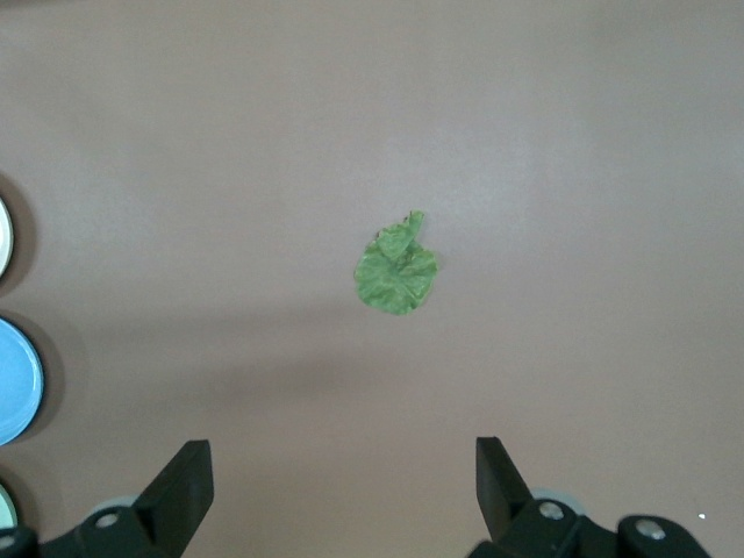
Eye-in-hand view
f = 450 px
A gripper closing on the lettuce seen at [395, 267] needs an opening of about 0.100 metres.
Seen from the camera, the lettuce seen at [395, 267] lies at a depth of 0.613 metres.
